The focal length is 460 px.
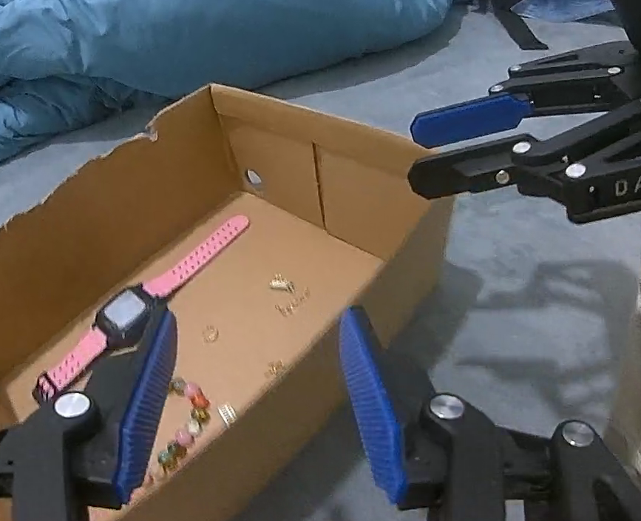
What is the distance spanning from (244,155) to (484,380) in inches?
10.58

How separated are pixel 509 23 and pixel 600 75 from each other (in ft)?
2.00

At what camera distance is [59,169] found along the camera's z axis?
505mm

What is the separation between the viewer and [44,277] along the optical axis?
29.6 cm

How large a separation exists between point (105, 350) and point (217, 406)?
0.332 ft

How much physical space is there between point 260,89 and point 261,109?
0.26 m

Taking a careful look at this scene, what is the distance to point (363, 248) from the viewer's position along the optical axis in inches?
14.37

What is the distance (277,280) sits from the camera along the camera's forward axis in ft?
1.15

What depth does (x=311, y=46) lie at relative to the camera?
0.52 m

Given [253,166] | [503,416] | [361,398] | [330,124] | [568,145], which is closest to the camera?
[361,398]

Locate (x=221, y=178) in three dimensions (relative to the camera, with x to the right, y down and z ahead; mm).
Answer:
(-90, -74, 403)

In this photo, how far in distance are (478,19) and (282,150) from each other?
1.868 feet

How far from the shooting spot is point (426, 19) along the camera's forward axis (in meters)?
0.56

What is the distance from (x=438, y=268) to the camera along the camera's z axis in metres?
0.31

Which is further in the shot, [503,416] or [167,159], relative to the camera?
[167,159]

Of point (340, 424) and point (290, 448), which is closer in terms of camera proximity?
point (290, 448)

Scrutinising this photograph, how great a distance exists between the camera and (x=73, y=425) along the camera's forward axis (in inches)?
2.73

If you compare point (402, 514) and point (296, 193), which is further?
point (296, 193)

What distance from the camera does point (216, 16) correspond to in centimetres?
43.6

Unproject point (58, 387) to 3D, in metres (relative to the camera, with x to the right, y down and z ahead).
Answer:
(-0.186, 0.098, 0.283)

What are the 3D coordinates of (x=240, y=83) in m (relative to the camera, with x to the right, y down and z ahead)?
(-0.097, -0.221, 0.534)

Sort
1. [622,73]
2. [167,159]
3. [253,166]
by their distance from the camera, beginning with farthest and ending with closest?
1. [253,166]
2. [167,159]
3. [622,73]

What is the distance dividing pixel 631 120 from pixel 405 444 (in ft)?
0.48
